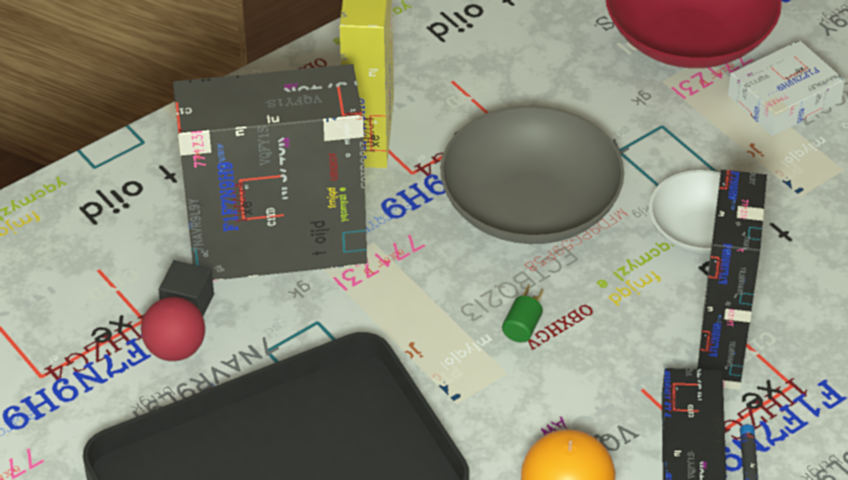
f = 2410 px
Query: How far away from the viewer does the block @ (188, 284) sit? A rough figure will do.
Result: 2.1 metres
Query: Depth to the box @ (371, 70), please. A rough figure will do.
Result: 2.1 metres
Query: Depth reading at the charger @ (523, 317)? A rough figure will do.
Result: 2.1 metres
Query: Please report the distance between the lens and the spot at pixel (529, 137). A rough figure will do.
Result: 2.2 metres
Query: Give the depth of the spot at pixel (263, 210) relative to the camera. A rough figure will do.
Result: 2.1 metres
Query: Checking: how far is the spot at pixel (232, 217) from my camera right now? A rough figure will do.
Result: 2.1 metres
Query: Report the depth difference of the spot at pixel (317, 19) with respect to the spot at pixel (367, 61). A rough figure will do.
Result: 1.4 metres
